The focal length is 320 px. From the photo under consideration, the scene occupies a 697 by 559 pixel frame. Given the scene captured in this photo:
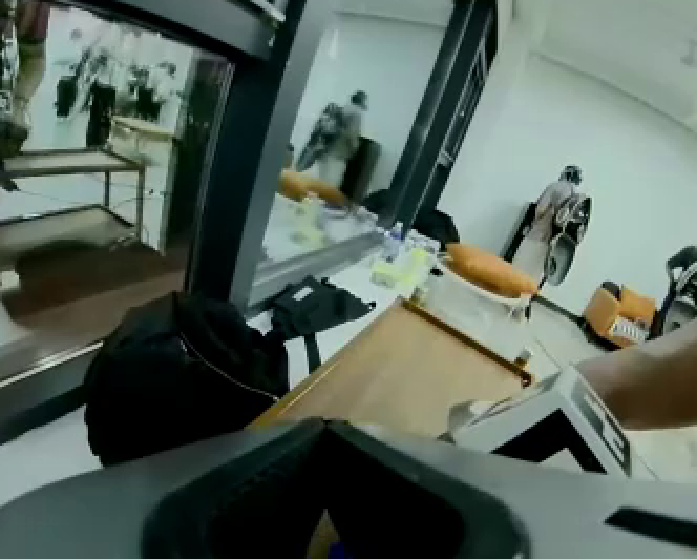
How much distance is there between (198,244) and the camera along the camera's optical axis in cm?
64.9

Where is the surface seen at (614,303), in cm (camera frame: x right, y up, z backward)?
(273.7, -26.3, -279.1)

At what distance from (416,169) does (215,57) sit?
1770 mm

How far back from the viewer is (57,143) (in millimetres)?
325

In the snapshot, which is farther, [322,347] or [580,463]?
[322,347]

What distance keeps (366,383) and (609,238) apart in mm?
3960

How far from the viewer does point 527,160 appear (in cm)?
288.2

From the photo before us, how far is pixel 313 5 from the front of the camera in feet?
1.429

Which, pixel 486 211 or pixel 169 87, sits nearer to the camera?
pixel 169 87

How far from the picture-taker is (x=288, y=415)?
0.990 feet

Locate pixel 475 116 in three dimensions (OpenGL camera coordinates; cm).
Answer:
(119.3, 149.0, -265.5)

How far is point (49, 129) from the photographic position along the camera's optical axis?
0.302 metres

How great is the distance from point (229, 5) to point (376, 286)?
3.839 feet

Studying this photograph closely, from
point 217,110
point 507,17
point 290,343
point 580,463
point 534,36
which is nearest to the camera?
point 580,463

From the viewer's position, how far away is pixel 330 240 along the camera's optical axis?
158.4 cm

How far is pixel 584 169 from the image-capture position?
2867 mm

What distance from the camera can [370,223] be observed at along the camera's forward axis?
6.758 ft

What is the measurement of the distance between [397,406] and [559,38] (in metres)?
3.998

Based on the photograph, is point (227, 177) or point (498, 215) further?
point (498, 215)

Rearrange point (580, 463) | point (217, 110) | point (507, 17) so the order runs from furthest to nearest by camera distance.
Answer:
1. point (507, 17)
2. point (217, 110)
3. point (580, 463)

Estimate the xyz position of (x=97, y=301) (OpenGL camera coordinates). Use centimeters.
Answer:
(-48.2, -4.6, -50.6)

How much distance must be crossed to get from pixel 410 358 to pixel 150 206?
544 mm

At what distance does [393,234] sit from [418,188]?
0.680m
